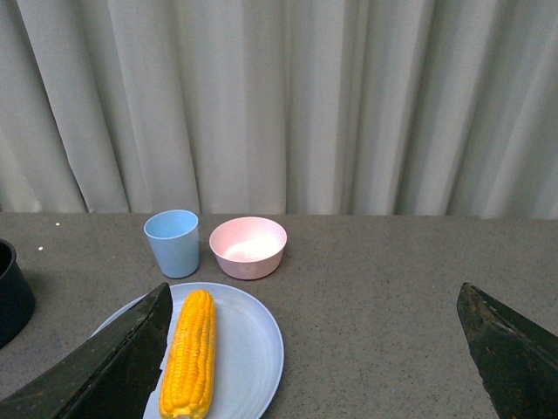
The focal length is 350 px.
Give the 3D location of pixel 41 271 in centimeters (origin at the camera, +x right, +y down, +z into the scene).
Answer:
(-37.9, 9.1, 54.7)

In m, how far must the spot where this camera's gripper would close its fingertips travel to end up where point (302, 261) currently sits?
0.466

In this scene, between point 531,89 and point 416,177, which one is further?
point 416,177

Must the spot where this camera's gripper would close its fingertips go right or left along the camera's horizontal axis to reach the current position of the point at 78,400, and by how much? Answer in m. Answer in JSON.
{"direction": "left", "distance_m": 0.042}

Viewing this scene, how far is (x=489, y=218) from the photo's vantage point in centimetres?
68.0

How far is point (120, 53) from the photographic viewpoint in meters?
0.518

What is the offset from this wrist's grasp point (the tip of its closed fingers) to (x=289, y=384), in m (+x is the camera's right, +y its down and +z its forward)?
(0.004, 0.163, 0.274)

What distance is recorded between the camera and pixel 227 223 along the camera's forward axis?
0.578m

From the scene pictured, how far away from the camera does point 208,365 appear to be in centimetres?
35.1

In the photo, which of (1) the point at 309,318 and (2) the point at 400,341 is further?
(1) the point at 309,318

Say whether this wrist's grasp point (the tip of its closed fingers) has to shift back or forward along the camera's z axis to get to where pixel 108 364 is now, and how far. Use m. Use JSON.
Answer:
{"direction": "back", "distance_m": 0.033}

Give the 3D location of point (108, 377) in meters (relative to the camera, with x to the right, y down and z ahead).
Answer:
(-0.033, 0.032, 0.067)

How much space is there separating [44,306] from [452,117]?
705 millimetres

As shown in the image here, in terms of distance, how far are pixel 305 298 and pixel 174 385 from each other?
221 millimetres

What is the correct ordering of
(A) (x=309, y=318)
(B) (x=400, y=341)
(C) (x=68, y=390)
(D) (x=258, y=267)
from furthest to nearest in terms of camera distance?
(D) (x=258, y=267), (A) (x=309, y=318), (B) (x=400, y=341), (C) (x=68, y=390)

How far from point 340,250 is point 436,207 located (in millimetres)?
247

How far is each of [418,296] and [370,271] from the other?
0.255 ft

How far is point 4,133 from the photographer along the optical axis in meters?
0.611

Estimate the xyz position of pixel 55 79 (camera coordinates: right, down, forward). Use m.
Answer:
(-0.350, -0.209, 0.536)

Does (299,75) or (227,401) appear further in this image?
(299,75)

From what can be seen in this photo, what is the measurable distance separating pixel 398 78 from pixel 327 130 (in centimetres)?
14.2

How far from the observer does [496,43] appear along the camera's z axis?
55.0 centimetres

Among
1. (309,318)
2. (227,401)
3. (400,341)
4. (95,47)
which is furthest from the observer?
(95,47)

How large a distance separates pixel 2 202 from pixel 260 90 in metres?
0.586

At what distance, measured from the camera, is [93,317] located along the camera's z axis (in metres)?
0.464

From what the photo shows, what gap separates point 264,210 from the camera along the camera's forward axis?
69.1 cm

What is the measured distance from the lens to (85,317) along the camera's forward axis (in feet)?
1.522
